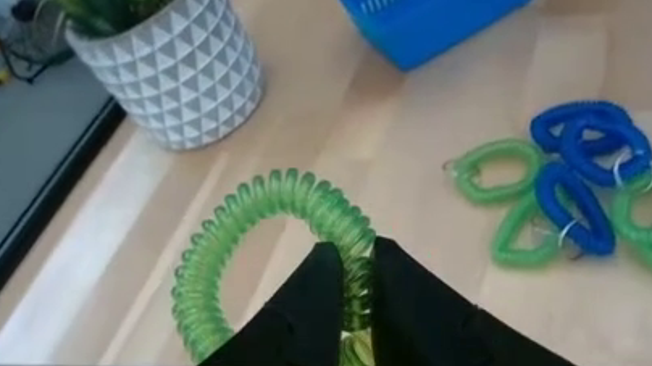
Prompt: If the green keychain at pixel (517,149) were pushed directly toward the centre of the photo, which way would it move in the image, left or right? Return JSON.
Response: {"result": "left"}

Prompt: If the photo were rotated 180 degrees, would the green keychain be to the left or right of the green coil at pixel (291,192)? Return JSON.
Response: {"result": "left"}

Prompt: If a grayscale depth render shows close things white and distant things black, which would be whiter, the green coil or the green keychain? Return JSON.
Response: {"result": "the green coil"}

